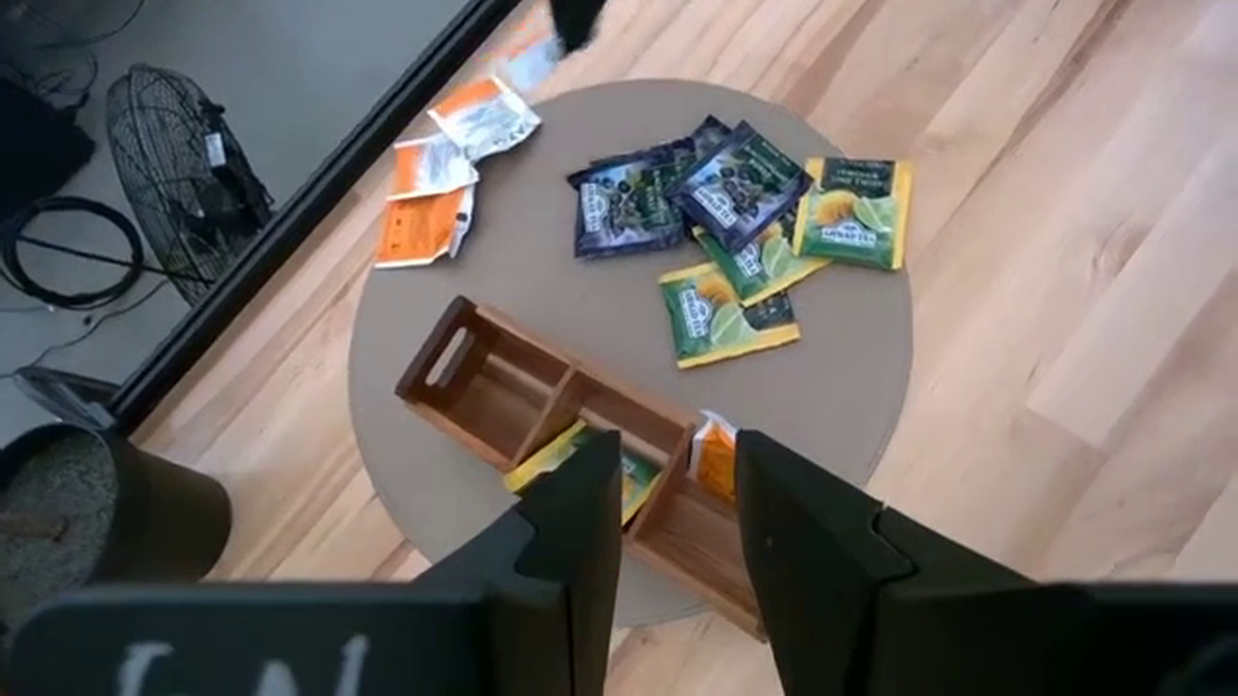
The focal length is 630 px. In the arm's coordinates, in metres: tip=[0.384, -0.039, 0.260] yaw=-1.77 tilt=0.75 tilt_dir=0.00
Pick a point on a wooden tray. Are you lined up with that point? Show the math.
Wooden tray: at (500, 389)
Spot straight below the gripper: (729, 560)
Error right in the picture ≈ -0.140 m
Error up in the picture ≈ 0.105 m
Picture right, in the arm's axes = (cos(yaw), sin(yaw)) = (cos(-1.77), sin(-1.77)) = (-0.198, -0.980)
Picture up, in the arm's axes = (-sin(yaw), cos(yaw)) = (0.980, -0.198)
Move = error right · picture right + error up · picture up = -0.140 · (-0.198, -0.980) + 0.105 · (0.980, -0.198) = (0.131, 0.116) m
New position = tip + move = (0.384, -0.039) + (0.131, 0.116) = (0.515, 0.077) m
Distance to move = √(0.131² + 0.116²) = 0.175 m
Lined up (within 0.02 m)? 0.175 ≥ 0.02, so no
